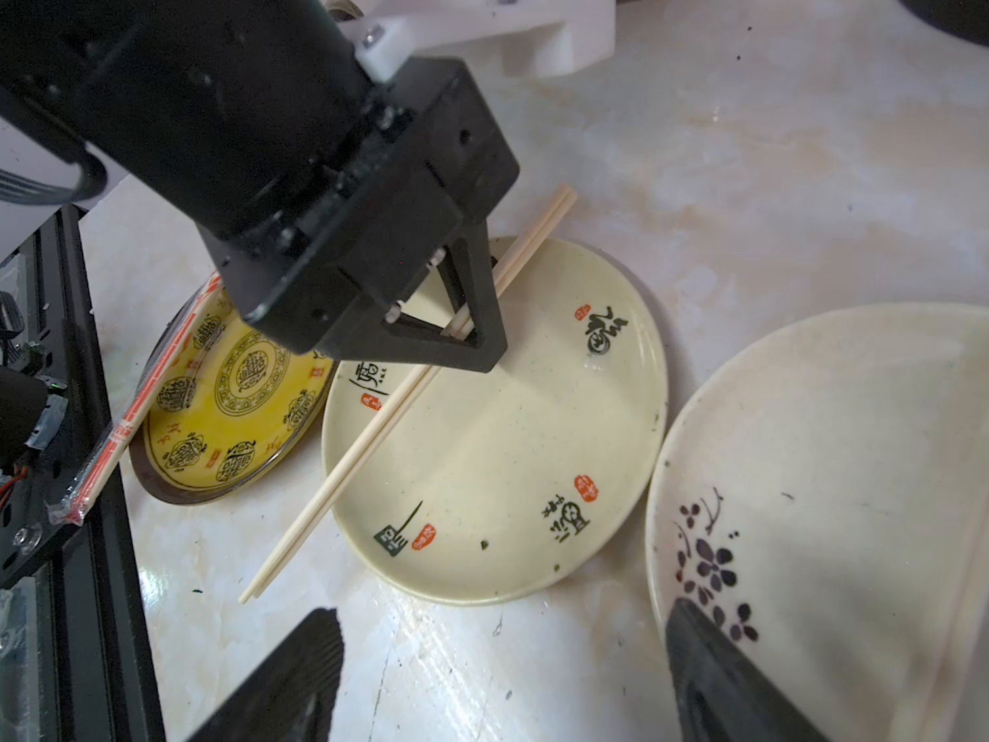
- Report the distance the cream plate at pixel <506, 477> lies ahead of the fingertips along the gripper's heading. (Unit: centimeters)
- 8 centimeters
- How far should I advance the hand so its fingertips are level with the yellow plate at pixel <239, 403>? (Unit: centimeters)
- 16 centimeters
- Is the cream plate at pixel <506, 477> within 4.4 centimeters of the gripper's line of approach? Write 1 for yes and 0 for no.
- 1
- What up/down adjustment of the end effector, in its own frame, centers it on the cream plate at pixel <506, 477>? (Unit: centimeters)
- 3 centimeters down
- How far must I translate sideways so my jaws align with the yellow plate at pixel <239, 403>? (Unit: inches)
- 6 inches left
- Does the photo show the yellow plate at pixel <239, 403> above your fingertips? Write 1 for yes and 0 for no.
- 1
